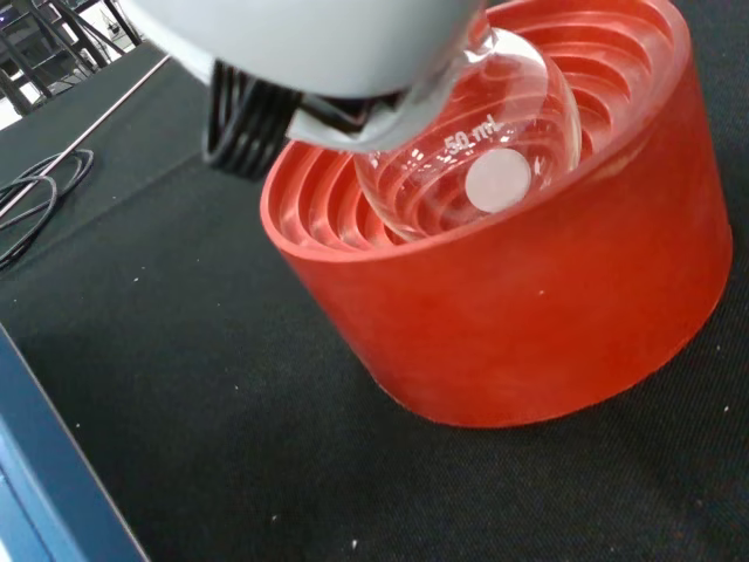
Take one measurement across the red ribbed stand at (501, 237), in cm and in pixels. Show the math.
True size: about 8.5 cm
Edges: (347, 342), (704, 102)
Size in pixels = sqrt((704 - 347)^2 + (342 - 102)^2) = 430 px
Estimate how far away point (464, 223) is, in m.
0.140
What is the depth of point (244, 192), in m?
0.295
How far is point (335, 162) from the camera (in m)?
0.177
